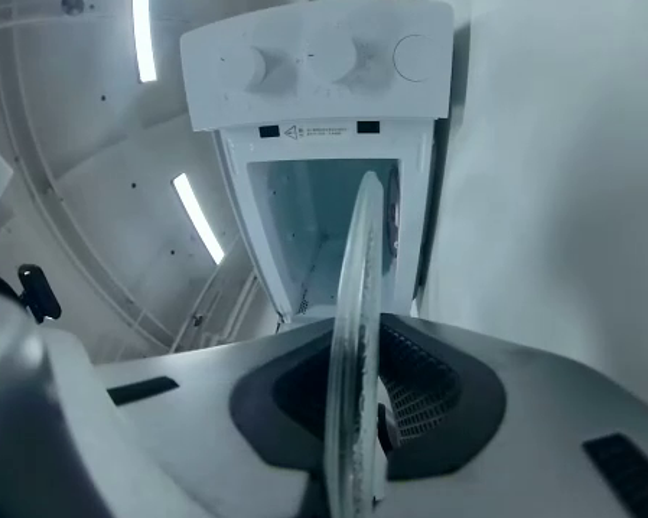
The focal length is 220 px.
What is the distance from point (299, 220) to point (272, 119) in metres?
0.327

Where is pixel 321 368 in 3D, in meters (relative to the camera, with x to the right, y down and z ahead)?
(-0.002, 0.044, 0.087)

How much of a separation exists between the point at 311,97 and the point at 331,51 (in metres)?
0.041

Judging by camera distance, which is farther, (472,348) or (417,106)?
(417,106)

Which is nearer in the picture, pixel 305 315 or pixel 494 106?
pixel 494 106

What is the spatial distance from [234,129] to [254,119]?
0.187 feet

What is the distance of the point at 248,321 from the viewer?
11.406ft

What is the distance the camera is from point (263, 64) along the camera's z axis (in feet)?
0.432

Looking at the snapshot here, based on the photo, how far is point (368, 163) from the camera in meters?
0.445

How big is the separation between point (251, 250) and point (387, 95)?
0.869 feet

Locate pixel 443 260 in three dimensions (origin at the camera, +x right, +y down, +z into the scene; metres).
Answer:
(0.142, 0.006, 0.237)

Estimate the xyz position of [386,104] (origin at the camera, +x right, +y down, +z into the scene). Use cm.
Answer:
(4.4, -11.9, 13.7)

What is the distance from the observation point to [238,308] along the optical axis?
3469mm

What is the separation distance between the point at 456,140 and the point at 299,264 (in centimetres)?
37.3

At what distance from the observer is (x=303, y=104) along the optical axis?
0.494ft

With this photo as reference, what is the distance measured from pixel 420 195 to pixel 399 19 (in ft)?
0.558

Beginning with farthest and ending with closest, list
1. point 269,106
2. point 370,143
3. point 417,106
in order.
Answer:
point 370,143 > point 269,106 > point 417,106

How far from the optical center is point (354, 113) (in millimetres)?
147

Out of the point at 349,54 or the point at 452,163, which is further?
the point at 452,163

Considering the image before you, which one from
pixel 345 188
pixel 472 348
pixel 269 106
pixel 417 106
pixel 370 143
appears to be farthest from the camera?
pixel 345 188

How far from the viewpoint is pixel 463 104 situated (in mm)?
130

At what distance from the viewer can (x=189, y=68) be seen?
0.142 m

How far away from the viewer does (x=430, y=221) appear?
0.859ft
